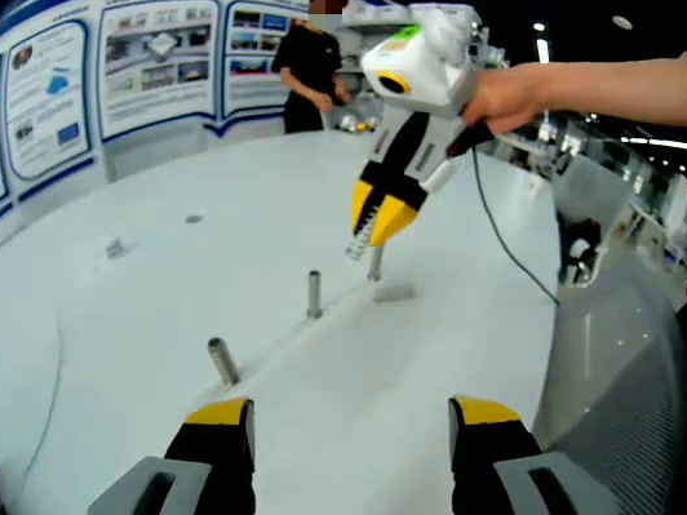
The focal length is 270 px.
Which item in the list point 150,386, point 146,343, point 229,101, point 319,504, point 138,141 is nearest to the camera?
point 319,504

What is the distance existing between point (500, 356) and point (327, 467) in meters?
0.22

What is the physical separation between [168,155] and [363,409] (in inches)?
42.04

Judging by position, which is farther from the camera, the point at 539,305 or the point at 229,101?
the point at 229,101

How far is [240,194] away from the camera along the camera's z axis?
56.8 cm

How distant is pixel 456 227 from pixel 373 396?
0.41m

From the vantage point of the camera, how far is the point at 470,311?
324 mm

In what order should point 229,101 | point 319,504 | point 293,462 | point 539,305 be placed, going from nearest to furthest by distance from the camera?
point 319,504 < point 293,462 < point 539,305 < point 229,101

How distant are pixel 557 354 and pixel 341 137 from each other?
1225 millimetres

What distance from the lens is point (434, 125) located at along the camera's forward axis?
198 millimetres

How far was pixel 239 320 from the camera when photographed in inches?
11.12

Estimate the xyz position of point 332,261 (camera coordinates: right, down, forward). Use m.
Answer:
(-0.016, 0.005, 0.389)

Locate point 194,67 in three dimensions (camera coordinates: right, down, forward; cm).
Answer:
(-113.4, -147.0, 149.1)

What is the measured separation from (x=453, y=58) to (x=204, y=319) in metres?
0.34

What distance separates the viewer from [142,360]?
0.22 m

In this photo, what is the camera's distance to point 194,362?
0.754ft

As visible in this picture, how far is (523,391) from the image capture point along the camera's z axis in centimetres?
22.3

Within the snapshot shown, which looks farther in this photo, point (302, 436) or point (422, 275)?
point (422, 275)

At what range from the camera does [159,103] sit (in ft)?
4.74

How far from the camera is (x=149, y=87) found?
1.30 m

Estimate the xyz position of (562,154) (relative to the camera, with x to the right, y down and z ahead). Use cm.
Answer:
(443.5, -220.0, 398.1)

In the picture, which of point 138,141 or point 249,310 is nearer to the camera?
point 249,310

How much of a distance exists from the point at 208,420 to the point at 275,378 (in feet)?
0.56
